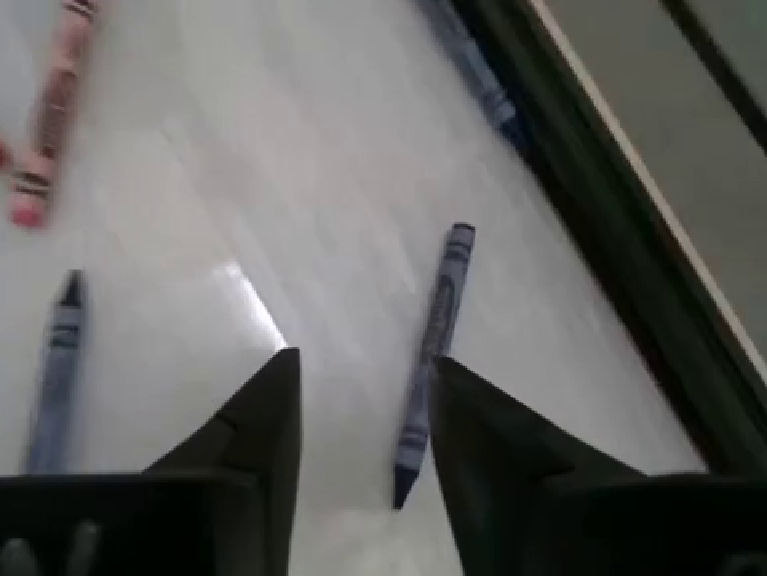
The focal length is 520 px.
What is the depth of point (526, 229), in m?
0.19
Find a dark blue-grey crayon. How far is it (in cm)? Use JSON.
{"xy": [453, 271], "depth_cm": 18.1}
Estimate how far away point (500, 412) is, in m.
0.08
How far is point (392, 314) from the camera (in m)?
0.18
